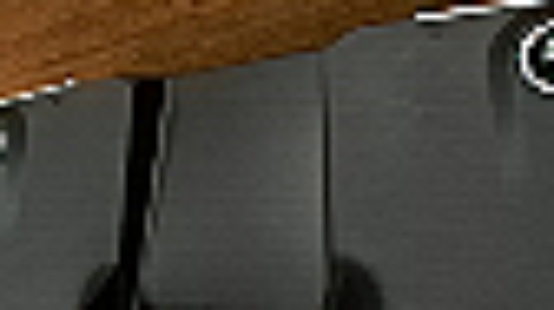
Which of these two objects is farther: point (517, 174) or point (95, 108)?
point (95, 108)

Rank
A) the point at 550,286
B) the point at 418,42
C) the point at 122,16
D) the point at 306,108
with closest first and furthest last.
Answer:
1. the point at 550,286
2. the point at 418,42
3. the point at 306,108
4. the point at 122,16

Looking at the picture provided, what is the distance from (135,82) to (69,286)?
7.85 inches

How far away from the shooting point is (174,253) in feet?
1.759

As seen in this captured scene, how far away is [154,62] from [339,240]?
48.9 cm

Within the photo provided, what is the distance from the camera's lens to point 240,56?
79.8cm

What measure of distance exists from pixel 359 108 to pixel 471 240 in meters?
0.129

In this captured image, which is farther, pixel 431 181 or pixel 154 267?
pixel 154 267

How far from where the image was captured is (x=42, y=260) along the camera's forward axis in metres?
0.553

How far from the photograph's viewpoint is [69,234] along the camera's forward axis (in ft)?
1.801

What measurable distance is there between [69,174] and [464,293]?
36.8cm

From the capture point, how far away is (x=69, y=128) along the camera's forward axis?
582mm

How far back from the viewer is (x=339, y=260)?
1.451 feet

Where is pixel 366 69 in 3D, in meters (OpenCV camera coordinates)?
(0.071, -0.070, 0.479)

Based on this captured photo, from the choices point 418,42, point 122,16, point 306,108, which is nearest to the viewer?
point 418,42

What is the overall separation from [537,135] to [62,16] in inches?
27.73

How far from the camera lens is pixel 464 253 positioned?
420 millimetres

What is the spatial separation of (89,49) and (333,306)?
57.9 centimetres

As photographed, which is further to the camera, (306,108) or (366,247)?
(306,108)

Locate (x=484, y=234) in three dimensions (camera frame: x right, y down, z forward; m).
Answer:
(0.143, 0.054, 0.420)

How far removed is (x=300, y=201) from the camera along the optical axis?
1.660ft

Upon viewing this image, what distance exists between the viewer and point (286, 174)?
1.709ft

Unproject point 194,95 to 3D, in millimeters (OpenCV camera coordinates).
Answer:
(-83, -60, 594)
